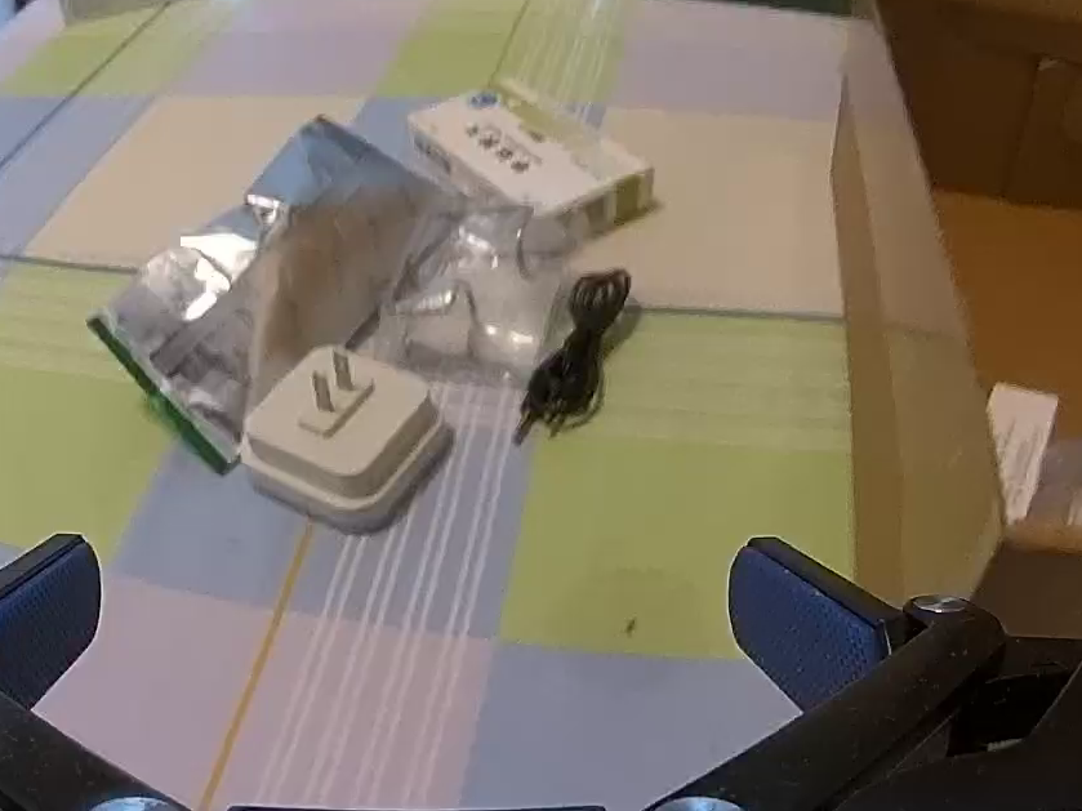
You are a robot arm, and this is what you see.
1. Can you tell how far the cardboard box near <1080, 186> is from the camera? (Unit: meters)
That's 0.422m.
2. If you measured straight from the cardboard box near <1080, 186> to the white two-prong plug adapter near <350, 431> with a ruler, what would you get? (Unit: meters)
Just about 0.400m.
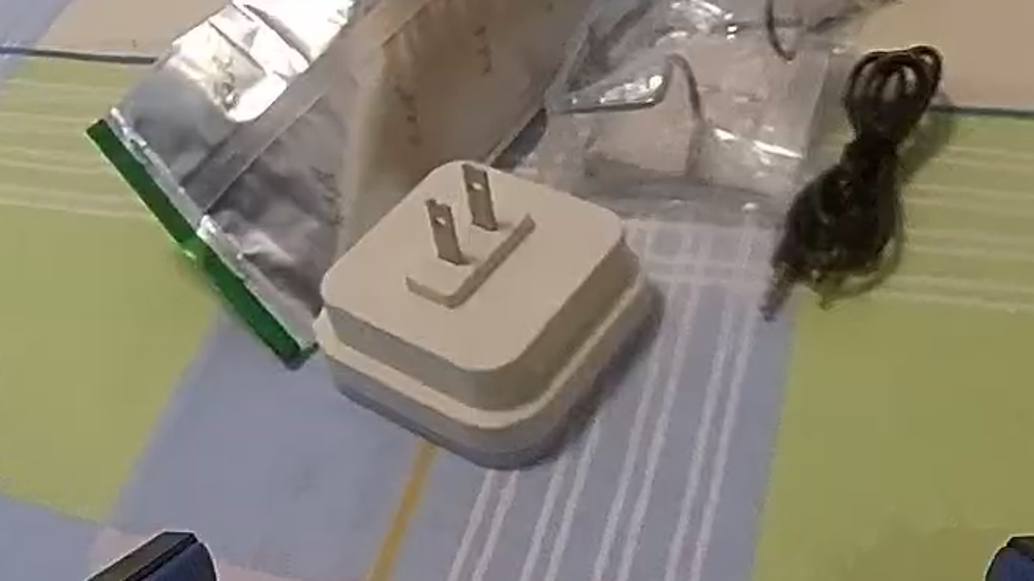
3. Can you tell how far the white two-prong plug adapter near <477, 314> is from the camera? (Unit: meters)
That's 0.251m.
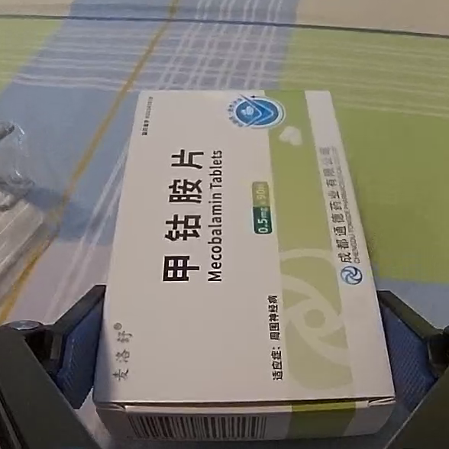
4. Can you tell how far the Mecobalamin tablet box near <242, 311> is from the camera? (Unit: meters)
That's 0.124m.
